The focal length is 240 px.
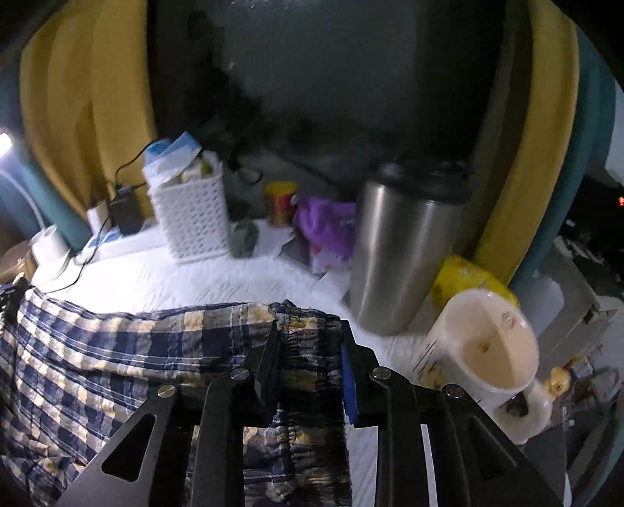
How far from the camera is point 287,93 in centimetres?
31.6

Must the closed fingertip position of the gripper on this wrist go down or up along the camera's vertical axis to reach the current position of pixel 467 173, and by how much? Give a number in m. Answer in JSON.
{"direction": "up", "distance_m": 0.104}

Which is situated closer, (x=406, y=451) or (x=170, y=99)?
(x=406, y=451)

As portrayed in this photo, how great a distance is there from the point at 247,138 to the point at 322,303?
29.5 cm

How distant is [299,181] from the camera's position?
16.14 inches

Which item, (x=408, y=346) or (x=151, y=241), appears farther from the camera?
(x=151, y=241)

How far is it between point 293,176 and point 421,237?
303 millimetres

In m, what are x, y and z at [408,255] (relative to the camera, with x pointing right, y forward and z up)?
(0.076, 0.171, 0.009)

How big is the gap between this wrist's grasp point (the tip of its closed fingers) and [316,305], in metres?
0.132

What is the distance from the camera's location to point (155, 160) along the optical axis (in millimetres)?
228

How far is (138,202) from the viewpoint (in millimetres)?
322

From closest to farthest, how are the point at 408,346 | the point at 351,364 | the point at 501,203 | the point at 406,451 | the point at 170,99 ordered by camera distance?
the point at 406,451, the point at 351,364, the point at 408,346, the point at 170,99, the point at 501,203

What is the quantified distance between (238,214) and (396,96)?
37.2 centimetres

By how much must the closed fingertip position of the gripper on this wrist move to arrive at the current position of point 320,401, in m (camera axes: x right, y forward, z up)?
(0.004, -0.032, -0.024)

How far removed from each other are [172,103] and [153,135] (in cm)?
6.0

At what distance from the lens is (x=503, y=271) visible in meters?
0.377

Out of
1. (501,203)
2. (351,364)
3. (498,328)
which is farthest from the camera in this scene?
(501,203)

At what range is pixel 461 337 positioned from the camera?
18.8cm

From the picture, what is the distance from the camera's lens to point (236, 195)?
1.332ft

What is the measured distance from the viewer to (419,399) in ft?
0.216

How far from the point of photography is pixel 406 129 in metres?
0.379

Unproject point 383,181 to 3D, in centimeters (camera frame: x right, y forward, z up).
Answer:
(5.0, 14.8, 5.7)

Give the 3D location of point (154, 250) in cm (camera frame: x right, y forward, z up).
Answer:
(-25.3, 33.7, 2.7)

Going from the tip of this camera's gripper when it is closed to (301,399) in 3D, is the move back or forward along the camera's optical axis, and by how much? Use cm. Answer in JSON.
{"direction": "back", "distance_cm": 3.2}

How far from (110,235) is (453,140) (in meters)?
0.694

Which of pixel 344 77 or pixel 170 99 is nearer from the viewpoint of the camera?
pixel 170 99

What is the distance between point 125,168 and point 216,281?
0.813 feet
